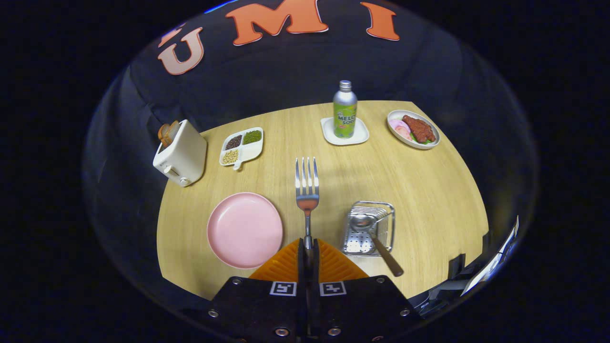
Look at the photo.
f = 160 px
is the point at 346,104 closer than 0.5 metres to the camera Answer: Yes
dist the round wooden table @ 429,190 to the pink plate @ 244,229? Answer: 0.47 metres
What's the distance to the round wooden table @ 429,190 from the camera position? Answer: 0.31 metres
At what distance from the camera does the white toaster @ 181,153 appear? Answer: 0.34 metres
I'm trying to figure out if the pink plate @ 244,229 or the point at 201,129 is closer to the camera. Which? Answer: The pink plate @ 244,229
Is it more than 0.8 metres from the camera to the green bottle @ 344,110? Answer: No
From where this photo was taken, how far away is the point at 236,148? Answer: 0.48 metres
